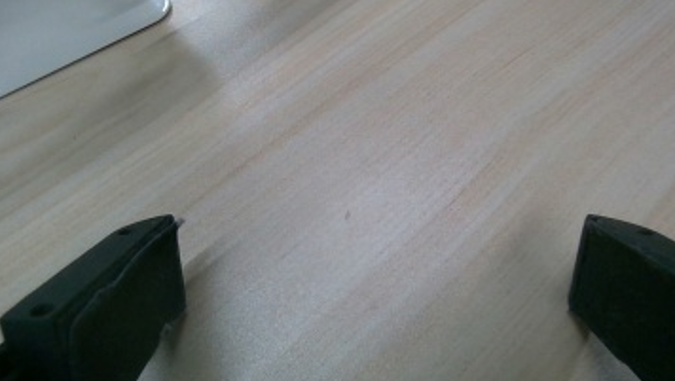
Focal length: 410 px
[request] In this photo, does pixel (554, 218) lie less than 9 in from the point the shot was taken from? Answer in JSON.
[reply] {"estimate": true}
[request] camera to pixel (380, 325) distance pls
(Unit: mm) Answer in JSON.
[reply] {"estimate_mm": 97}
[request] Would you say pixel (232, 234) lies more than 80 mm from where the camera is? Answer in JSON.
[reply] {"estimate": true}
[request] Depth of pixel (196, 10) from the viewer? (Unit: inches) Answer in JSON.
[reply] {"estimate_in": 5.9}
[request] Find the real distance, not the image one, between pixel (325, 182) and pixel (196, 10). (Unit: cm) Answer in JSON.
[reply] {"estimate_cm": 8.5}
